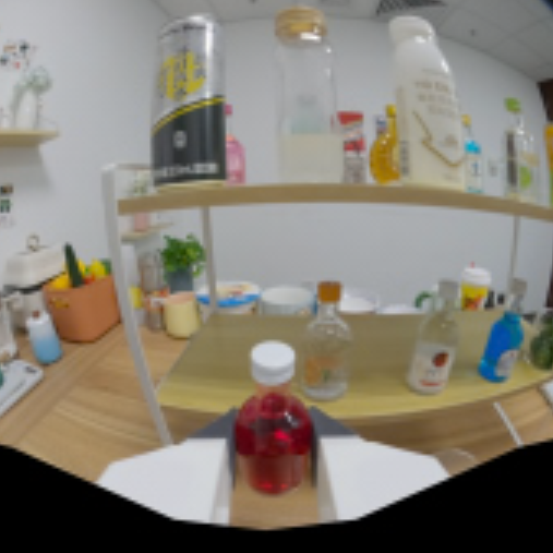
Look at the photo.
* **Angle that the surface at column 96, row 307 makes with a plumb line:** 8 deg
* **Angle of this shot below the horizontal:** 17 deg
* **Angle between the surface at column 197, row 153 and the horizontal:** 89 deg
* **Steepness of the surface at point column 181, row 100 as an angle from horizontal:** 90 deg
